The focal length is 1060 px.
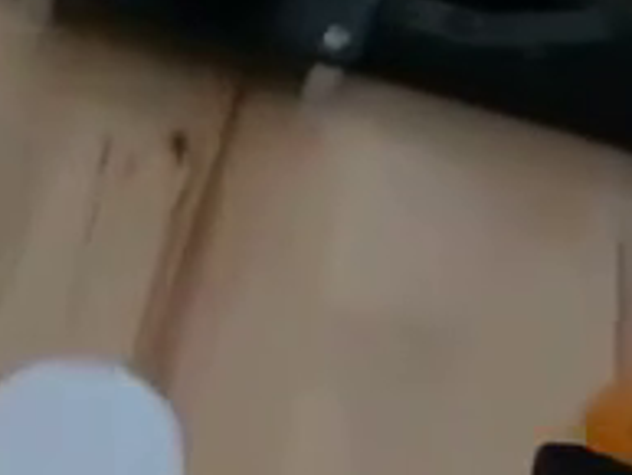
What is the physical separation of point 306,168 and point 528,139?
88 millimetres

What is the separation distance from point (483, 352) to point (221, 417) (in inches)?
3.47

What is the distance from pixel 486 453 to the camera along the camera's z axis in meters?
0.316

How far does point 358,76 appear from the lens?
406 millimetres

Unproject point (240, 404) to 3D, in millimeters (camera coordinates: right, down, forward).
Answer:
(-22, 48, 305)

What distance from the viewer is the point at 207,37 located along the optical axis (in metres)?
0.373

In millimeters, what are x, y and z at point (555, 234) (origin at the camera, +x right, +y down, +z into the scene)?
(78, 0, 380)

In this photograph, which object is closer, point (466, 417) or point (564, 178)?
point (466, 417)

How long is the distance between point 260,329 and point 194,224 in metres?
0.044

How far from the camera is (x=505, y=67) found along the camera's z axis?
0.396 m

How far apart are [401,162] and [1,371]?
16.3 centimetres

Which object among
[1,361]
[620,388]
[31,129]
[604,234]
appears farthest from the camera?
[604,234]

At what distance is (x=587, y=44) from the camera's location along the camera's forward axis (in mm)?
385

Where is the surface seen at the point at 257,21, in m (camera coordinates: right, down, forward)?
(-0.022, -0.074, 0.374)

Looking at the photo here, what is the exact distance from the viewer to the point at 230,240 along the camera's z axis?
13.47 inches

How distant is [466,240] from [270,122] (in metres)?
0.079

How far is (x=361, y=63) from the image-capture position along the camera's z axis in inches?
15.76

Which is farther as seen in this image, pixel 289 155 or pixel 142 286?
pixel 289 155

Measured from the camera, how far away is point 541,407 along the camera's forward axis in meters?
0.332

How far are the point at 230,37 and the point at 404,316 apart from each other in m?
0.114

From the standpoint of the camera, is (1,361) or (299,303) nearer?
(1,361)

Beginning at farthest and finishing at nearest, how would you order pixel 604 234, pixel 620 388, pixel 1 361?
pixel 604 234 > pixel 620 388 > pixel 1 361

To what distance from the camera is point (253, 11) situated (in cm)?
37.7
